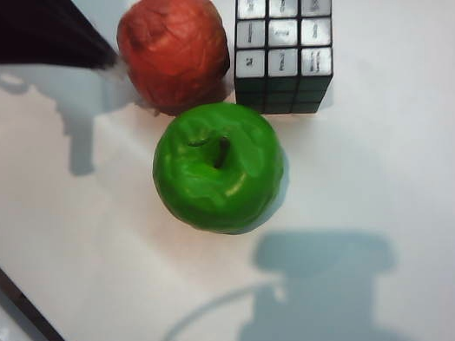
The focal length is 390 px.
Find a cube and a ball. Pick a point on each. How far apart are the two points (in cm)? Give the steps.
Cube: pixel (283, 54), depth: about 23.2 cm
Ball: pixel (173, 52), depth: about 22.9 cm
Offset in the image plane: about 6.4 cm
Depth offset = 23.2 - 22.9 = 0.3 cm
Total distance = sqrt(offset in the image plane^2 + depth offset^2) = sqrt(6.4^2 + 0.3^2) = 6.4 cm
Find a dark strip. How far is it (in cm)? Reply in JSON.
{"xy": [16, 296], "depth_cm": 29.4}
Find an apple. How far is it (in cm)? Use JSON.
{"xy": [219, 166], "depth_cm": 22.2}
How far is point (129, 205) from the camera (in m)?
0.291
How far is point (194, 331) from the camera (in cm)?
27.4
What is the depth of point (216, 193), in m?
0.216
